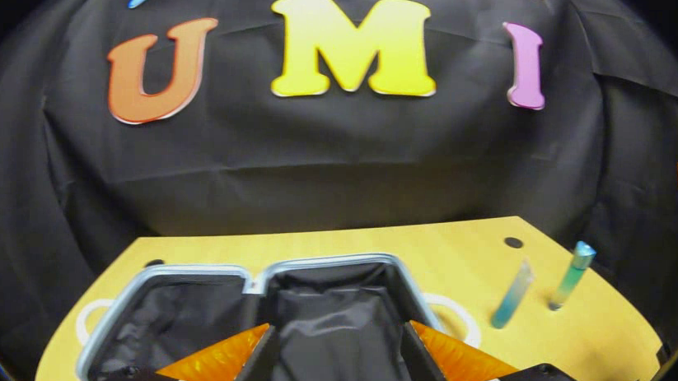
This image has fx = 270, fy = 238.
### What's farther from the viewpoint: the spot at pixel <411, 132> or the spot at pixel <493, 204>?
the spot at pixel <493, 204>

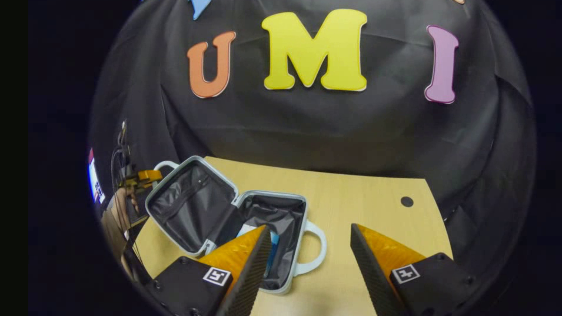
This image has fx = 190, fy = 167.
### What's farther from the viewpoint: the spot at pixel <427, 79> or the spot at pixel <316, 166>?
the spot at pixel <316, 166>

